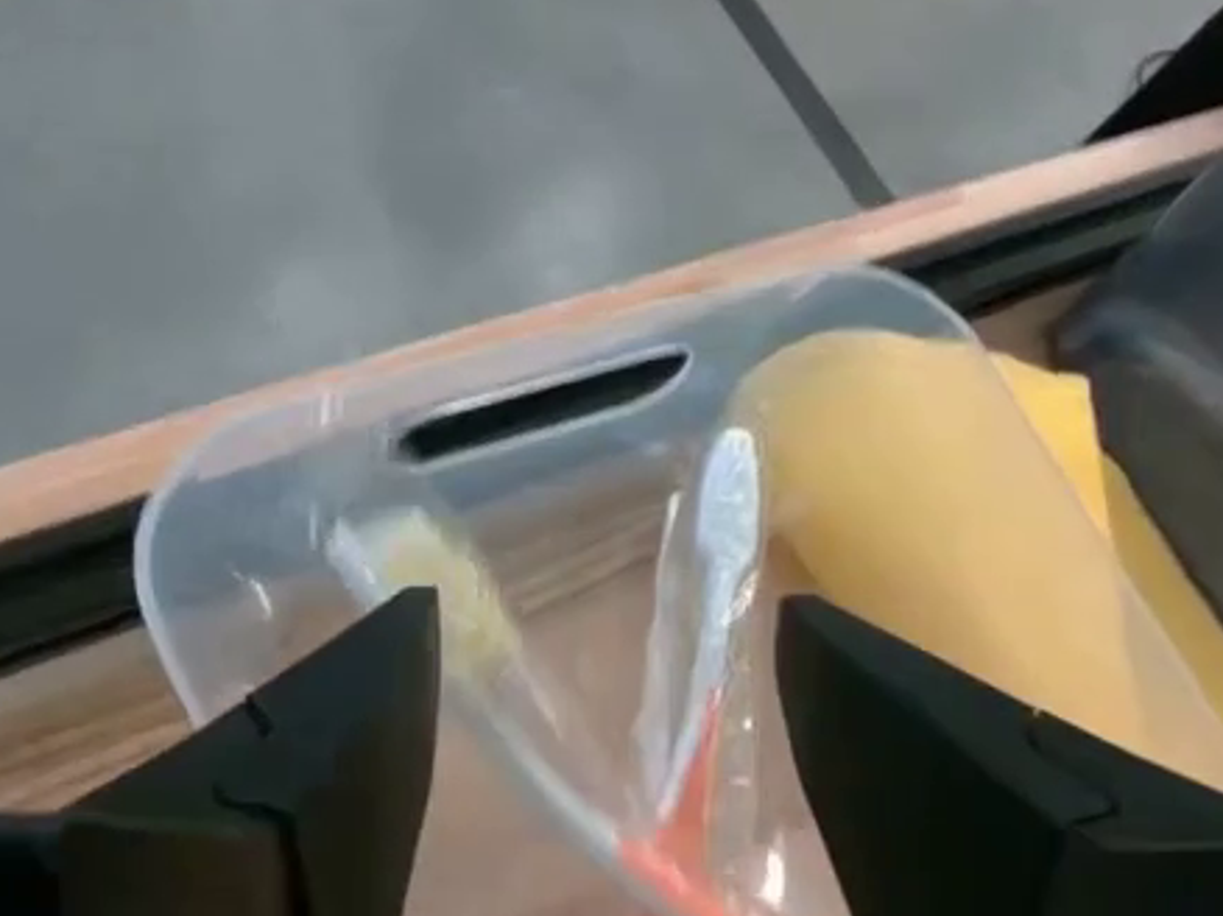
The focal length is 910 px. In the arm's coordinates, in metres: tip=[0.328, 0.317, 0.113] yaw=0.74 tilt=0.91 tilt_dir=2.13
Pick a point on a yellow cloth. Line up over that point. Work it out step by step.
Yellow cloth: at (928, 520)
Spot straight below the gripper: (480, 809)
Error right in the image ~ 0.089 m
Error up in the image ~ 0.054 m
Image right, in the arm's axes = (cos(yaw), sin(yaw)) = (cos(0.74), sin(0.74)) = (0.738, 0.674)
Image up, in the arm's axes = (-sin(yaw), cos(yaw)) = (-0.674, 0.738)
Move = error right * image right + error up * image up = 0.089 * (0.738, 0.674) + 0.054 * (-0.674, 0.738) = (0.029, 0.100) m
Goal = tip + move = (0.328, 0.317) + (0.029, 0.100) = (0.357, 0.417) m
Distance to move = sqrt(0.029**2 + 0.100**2) = 0.104 m
Already lined up (within 0.02 m)? 0.104 >= 0.02, so no
